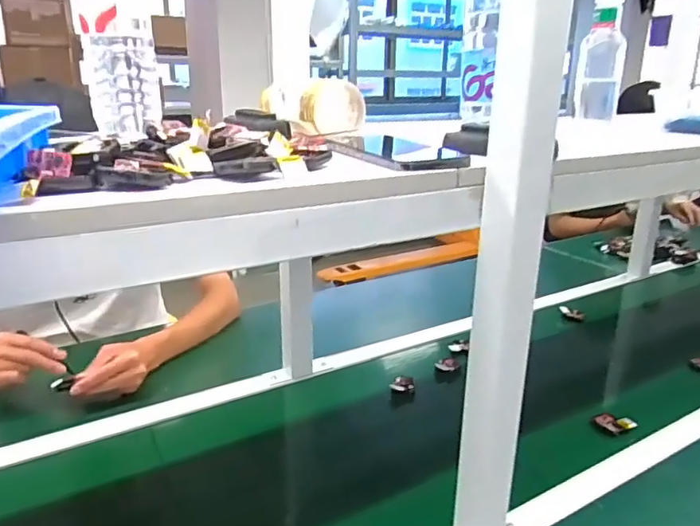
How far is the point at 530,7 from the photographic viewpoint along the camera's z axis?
417 millimetres

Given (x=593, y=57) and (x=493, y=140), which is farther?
(x=593, y=57)

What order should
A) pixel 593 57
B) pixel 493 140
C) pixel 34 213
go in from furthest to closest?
1. pixel 593 57
2. pixel 493 140
3. pixel 34 213

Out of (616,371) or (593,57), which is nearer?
(593,57)

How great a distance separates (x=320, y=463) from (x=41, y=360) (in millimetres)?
473

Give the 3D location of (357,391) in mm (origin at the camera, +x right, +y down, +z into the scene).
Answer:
(14, 213, 926)

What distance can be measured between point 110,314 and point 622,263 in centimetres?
122.1

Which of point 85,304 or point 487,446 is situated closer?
point 487,446

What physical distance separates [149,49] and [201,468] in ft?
2.979

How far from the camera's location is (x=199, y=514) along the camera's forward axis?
3.936ft

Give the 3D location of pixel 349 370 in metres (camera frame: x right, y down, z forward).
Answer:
(-0.001, 0.178, 0.925)

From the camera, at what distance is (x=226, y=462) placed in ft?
3.996

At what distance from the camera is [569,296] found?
1530 millimetres

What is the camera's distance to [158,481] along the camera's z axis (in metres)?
1.184

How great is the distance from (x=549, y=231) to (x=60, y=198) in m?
1.750

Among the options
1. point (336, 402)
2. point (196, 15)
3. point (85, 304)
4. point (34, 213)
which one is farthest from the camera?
point (196, 15)

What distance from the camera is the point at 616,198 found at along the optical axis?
1143 millimetres

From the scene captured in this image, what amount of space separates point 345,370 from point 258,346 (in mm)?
191

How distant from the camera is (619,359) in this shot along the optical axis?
52.85 inches

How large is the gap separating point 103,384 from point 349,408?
0.382 meters

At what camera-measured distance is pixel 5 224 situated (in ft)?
1.015

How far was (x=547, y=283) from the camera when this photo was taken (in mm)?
1699

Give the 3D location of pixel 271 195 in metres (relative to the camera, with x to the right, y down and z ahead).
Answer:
(-0.056, -0.049, 0.406)
